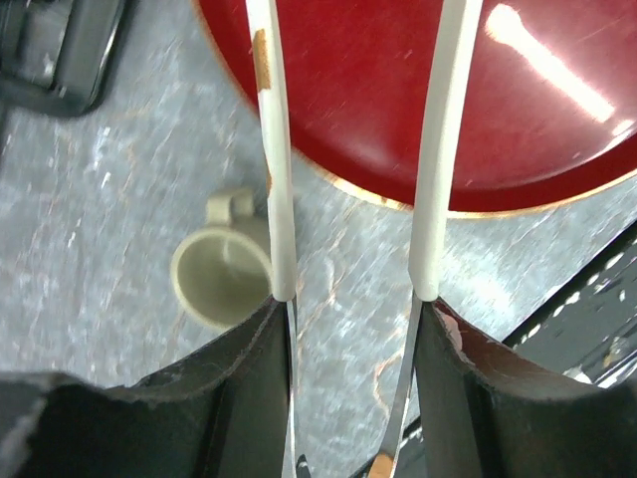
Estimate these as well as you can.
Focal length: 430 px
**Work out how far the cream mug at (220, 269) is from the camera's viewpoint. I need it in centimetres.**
29.8 centimetres

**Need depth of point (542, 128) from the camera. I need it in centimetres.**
23.0 centimetres

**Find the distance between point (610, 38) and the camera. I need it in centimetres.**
20.7 centimetres

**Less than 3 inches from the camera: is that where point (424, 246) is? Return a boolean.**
False

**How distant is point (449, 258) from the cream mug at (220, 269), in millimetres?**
153 millimetres

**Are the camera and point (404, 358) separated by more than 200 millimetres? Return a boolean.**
True

